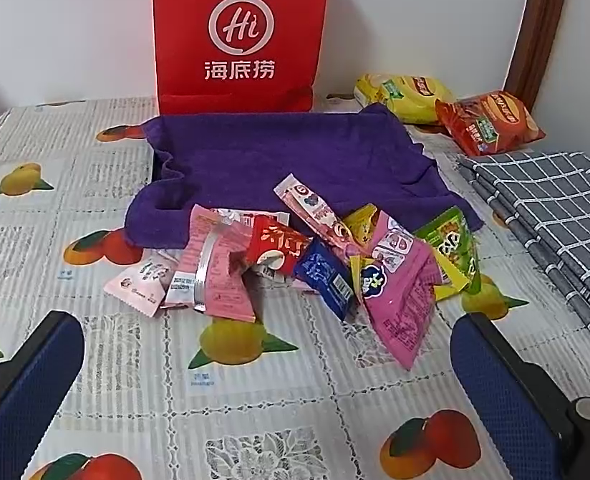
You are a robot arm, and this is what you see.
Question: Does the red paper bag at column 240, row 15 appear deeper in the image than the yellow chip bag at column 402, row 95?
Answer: nope

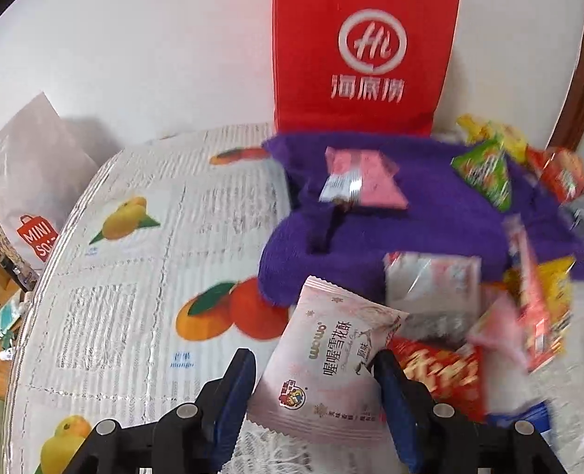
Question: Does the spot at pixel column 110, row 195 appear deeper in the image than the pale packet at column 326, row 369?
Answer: yep

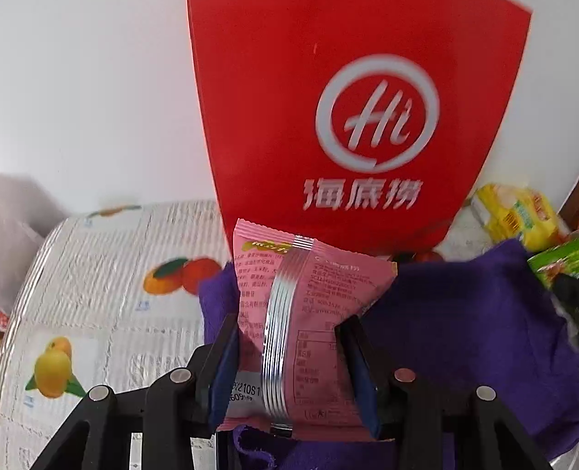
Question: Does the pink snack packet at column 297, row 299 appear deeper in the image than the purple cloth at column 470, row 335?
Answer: nope

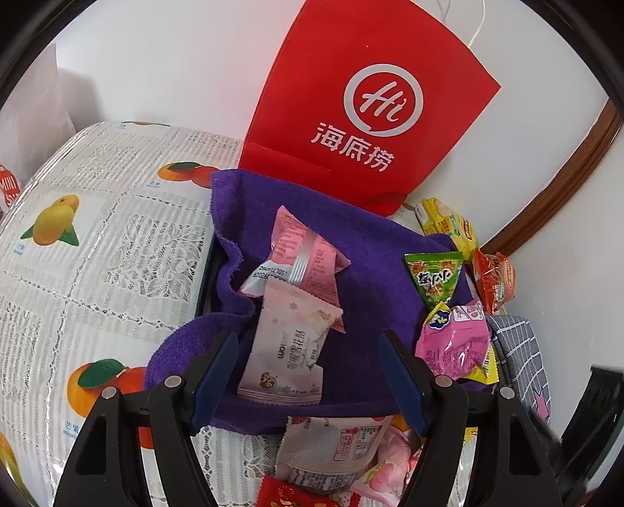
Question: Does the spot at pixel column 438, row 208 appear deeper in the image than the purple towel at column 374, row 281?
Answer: yep

